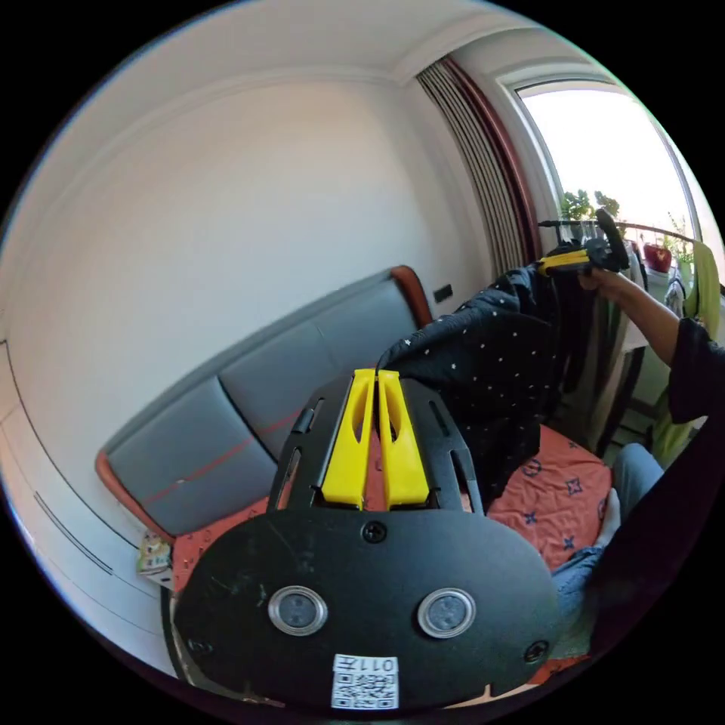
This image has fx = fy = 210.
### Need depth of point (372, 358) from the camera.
43.3 inches

